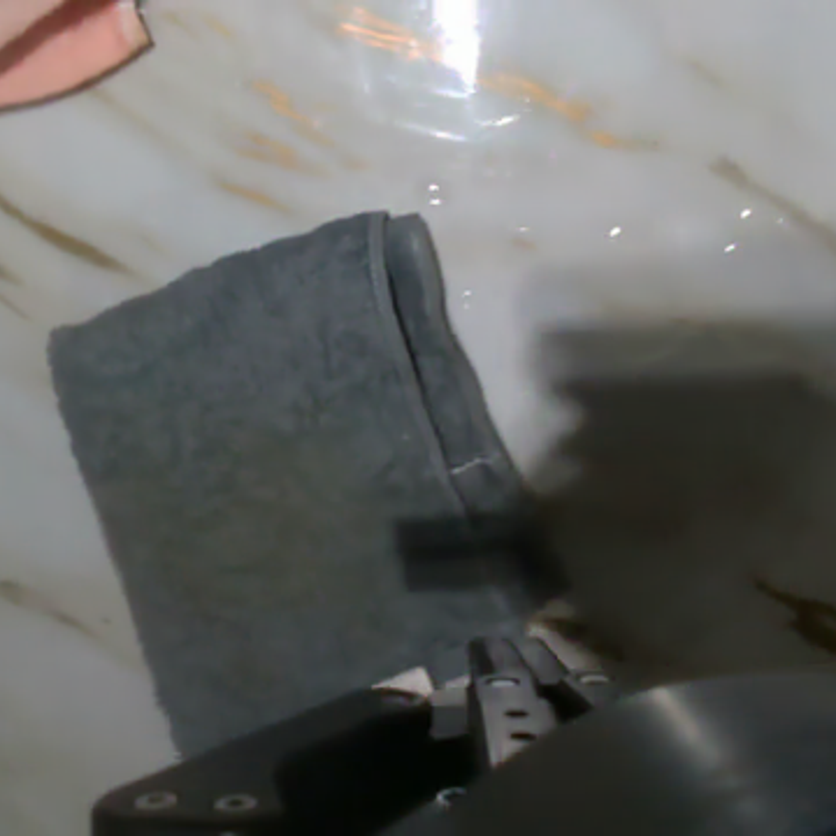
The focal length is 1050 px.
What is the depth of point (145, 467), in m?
0.403
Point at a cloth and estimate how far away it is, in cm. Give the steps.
Pixel: (282, 430)
Opposite edges: (109, 546), (486, 414)
Size in the image = √((486 - 109)² + (546 - 414)²) = 399 px
Physical size ≈ 15.9 cm
Depth = focal length × physical size / size in the image = 1050 × 15.9 / 399 = 41.8 cm
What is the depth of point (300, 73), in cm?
40.1
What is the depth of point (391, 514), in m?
0.409
